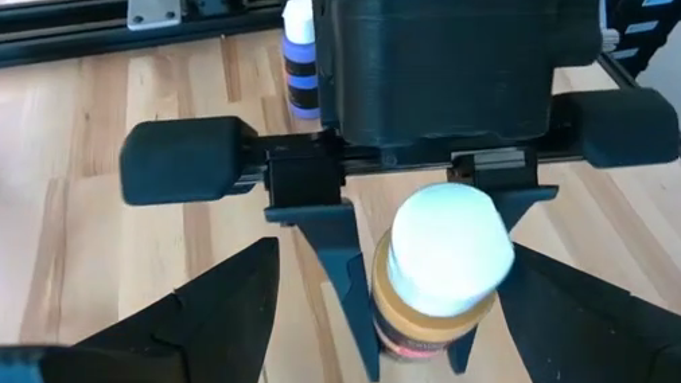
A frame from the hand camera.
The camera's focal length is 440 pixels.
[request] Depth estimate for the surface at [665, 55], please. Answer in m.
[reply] Around 1.698 m
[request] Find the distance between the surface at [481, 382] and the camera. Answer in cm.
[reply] Around 26.3 cm
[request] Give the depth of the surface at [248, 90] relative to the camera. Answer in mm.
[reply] Around 398 mm
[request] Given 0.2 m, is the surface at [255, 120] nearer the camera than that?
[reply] Nope
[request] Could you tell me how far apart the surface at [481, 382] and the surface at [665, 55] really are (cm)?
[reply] Around 199.7 cm
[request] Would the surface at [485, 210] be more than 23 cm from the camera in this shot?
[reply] Nope
